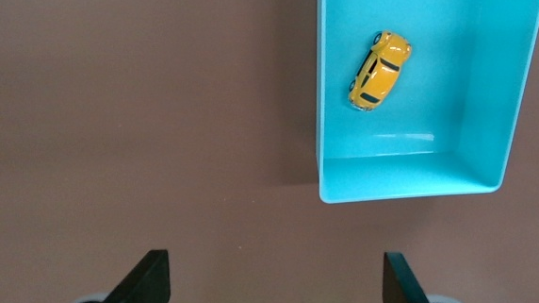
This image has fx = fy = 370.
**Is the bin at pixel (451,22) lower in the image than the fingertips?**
no

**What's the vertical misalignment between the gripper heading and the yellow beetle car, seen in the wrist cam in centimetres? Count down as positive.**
-9.6

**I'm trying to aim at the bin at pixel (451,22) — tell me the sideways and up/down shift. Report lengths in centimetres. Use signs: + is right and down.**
+21.2, -16.3

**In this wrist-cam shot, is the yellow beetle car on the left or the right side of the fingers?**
right

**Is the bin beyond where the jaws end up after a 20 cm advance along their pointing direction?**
yes

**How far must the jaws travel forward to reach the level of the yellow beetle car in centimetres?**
31.2

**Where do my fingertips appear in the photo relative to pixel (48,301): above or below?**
above

